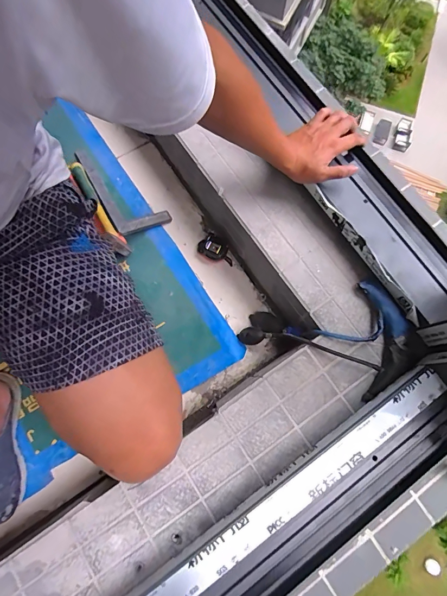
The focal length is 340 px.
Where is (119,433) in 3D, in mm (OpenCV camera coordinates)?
(-132, 172, 428)

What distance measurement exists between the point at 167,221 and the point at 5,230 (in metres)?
0.459

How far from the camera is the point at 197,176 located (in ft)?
2.488

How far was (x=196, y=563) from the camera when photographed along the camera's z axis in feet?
1.569

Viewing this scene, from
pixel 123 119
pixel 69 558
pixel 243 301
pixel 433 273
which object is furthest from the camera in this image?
pixel 243 301

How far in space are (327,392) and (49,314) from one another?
1.547 ft

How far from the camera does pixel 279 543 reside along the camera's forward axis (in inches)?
19.79

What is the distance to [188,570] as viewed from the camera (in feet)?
1.564

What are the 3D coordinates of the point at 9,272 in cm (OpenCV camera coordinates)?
(-27.0, -3.2, 42.4)

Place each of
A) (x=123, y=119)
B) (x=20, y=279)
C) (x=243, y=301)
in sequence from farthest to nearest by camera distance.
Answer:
(x=243, y=301)
(x=20, y=279)
(x=123, y=119)

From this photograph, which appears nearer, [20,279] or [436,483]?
[20,279]

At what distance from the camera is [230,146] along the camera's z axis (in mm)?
741

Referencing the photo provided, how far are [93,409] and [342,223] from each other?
1.729ft

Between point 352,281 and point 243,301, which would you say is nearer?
point 352,281

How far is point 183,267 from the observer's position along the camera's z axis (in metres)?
0.822

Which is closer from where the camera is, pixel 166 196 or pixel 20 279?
pixel 20 279

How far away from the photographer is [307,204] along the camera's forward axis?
70.2 centimetres

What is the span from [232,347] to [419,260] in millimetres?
410

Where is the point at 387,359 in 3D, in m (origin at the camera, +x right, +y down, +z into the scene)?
(0.296, 0.110, 0.609)

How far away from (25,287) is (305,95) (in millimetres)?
641

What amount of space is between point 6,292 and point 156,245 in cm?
43.1

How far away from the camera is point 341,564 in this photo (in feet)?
1.773

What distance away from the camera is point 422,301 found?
0.590m
